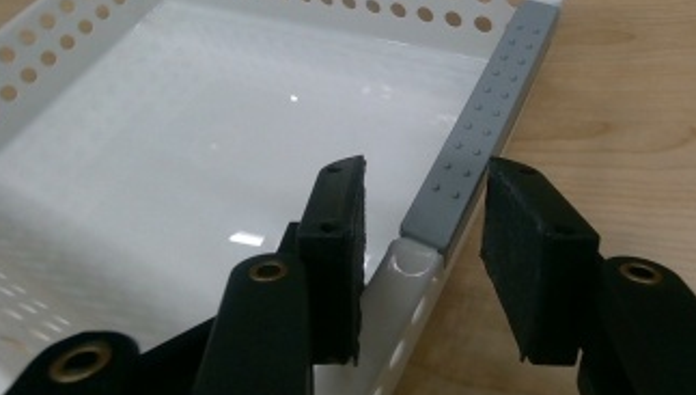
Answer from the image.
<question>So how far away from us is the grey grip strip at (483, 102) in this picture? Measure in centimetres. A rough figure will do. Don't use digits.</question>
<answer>Twelve centimetres</answer>
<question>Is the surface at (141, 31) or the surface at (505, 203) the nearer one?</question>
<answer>The surface at (505, 203)</answer>
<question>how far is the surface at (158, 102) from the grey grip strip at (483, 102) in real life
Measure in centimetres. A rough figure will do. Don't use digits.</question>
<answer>Twenty-one centimetres</answer>
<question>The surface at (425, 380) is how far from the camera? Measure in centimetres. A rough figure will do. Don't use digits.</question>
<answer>Sixteen centimetres</answer>
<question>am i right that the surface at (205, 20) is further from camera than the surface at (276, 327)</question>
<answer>Yes</answer>
